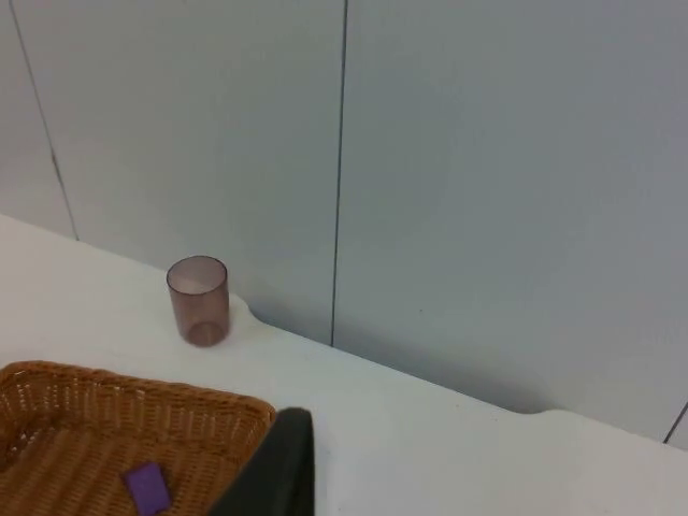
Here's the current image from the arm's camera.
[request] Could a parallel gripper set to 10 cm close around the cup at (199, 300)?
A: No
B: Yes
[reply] B: Yes
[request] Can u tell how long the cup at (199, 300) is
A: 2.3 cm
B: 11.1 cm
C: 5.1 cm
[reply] B: 11.1 cm
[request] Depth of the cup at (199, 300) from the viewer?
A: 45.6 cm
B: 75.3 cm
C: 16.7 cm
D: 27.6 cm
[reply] B: 75.3 cm
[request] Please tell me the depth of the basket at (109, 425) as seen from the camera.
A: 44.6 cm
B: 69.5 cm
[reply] B: 69.5 cm
